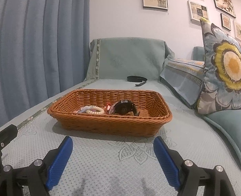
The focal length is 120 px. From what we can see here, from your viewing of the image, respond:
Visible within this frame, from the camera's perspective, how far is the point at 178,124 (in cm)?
31.9

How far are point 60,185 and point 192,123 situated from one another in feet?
1.254

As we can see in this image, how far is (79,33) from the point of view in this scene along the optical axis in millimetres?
1065

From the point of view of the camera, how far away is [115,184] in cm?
14.5

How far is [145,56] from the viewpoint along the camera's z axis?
1126 mm

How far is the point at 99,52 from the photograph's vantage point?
1.182m

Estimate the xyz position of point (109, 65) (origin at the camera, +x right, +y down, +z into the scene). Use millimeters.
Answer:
(-104, -320, 1172)

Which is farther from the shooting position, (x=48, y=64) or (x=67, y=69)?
(x=67, y=69)

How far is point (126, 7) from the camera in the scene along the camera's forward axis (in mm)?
1136

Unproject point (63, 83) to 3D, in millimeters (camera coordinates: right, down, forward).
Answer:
(-437, -121, 870)

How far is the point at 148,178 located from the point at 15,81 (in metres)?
0.650

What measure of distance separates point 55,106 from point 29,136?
4.28 inches

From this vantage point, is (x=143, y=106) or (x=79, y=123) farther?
(x=143, y=106)

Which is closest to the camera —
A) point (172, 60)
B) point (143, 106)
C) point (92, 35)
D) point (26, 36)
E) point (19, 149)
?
point (19, 149)

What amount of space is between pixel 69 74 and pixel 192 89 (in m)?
0.869

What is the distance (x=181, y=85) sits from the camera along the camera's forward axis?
624 mm

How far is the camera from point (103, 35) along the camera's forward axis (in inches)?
49.80
